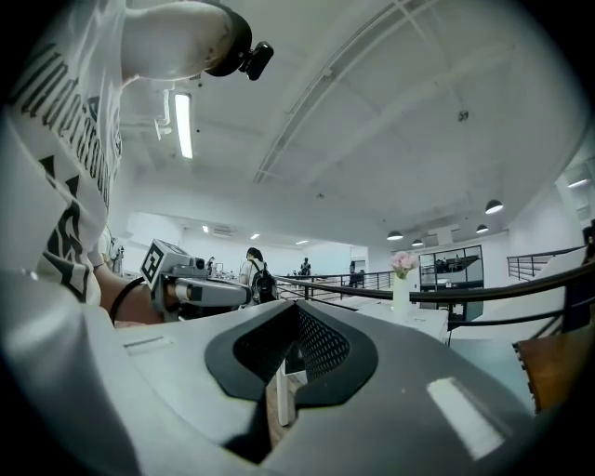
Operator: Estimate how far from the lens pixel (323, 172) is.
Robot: around 338.1 centimetres
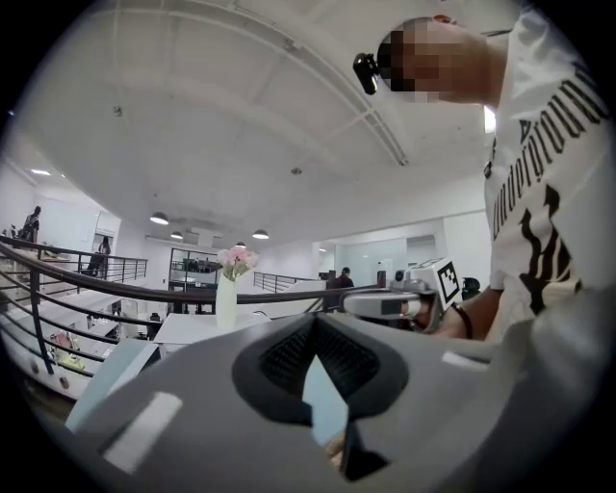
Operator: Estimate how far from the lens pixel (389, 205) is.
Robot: around 276.4 centimetres
